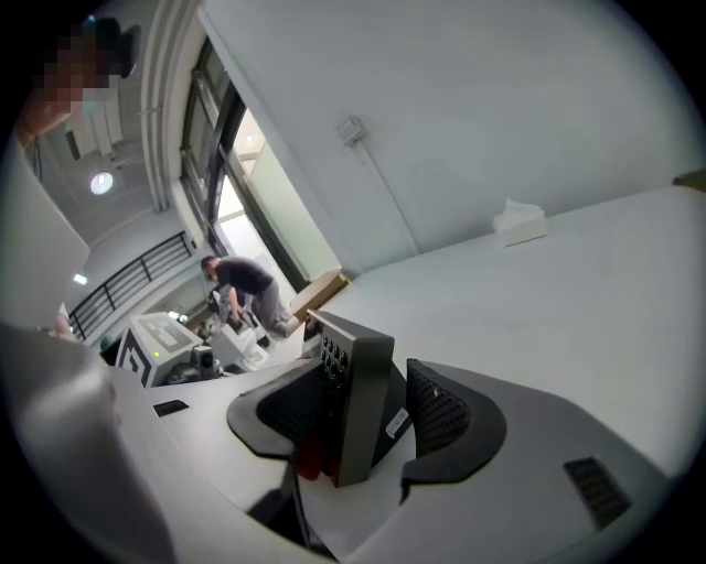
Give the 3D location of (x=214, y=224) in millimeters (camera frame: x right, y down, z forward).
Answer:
(-2772, -1063, 2575)

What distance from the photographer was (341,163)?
564 mm

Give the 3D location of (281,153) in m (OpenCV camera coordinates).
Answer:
(-0.358, -0.596, 0.643)

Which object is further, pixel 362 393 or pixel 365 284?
pixel 365 284

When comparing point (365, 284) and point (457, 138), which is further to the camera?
point (365, 284)

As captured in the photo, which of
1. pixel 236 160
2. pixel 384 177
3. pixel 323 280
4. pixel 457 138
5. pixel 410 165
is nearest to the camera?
pixel 457 138

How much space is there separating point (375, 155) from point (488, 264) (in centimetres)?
48.7

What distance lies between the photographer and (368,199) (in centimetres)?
59.1

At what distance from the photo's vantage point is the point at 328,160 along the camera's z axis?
1.900 feet

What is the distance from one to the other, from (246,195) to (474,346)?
2.049m

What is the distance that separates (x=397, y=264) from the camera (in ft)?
1.978

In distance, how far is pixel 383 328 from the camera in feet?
1.033

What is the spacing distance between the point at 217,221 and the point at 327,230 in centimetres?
329.4

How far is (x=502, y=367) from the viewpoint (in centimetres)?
11.8

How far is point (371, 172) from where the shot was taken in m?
0.532

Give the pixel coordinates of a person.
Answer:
(237, 281)

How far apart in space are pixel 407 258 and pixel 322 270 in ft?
3.401

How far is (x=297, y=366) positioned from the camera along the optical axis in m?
0.086
